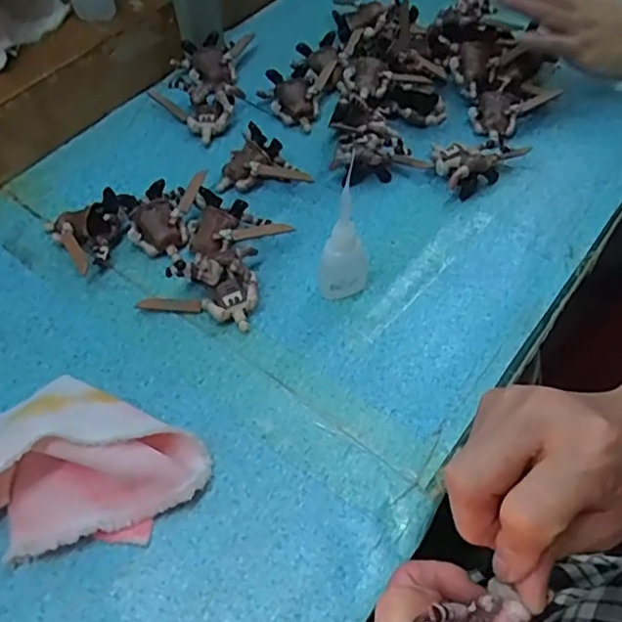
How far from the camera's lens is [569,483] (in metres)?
0.22

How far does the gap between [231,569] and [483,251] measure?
0.28 meters

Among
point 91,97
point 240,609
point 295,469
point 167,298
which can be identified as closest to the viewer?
point 240,609

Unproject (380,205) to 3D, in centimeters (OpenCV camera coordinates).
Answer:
(5.6, -8.4, 48.3)

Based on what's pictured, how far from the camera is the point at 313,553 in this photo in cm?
33.4

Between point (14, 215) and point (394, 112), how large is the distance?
0.33m

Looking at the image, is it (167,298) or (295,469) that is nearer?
(295,469)

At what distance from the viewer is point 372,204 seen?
18.93 inches

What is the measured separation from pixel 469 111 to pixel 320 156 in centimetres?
14.4

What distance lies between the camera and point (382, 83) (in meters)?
0.52

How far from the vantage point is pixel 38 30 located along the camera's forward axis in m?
0.51

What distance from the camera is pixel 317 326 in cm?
41.8

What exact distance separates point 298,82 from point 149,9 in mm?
152

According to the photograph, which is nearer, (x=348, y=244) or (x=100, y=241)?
(x=348, y=244)

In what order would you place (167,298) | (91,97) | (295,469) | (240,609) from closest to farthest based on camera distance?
(240,609)
(295,469)
(167,298)
(91,97)

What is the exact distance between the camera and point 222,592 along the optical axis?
32.3 centimetres

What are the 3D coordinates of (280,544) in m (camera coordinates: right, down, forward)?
(-0.017, 0.131, 0.337)

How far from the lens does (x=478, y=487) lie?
0.771 feet

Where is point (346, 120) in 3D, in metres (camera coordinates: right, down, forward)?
(0.030, -0.161, 0.509)

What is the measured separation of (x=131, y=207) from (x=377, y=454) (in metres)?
0.25

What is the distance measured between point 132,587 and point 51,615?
1.69 inches

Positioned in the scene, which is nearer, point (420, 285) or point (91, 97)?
point (420, 285)

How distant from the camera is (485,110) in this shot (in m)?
0.53
